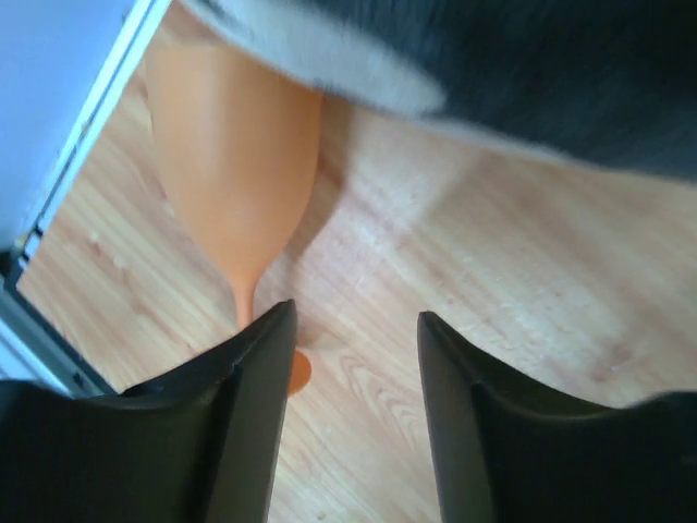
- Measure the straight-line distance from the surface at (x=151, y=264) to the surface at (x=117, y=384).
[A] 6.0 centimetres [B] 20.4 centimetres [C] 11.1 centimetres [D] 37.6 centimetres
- [C] 11.1 centimetres
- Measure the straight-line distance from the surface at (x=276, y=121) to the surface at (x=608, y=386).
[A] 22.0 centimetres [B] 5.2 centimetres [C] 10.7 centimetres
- [A] 22.0 centimetres
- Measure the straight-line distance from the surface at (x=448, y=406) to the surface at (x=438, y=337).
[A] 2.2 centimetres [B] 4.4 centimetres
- [A] 2.2 centimetres
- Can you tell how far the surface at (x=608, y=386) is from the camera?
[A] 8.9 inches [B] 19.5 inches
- [A] 8.9 inches
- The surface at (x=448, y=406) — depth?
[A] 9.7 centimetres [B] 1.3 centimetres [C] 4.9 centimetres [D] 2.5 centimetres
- [A] 9.7 centimetres
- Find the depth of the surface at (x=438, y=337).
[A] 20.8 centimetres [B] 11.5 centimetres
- [B] 11.5 centimetres
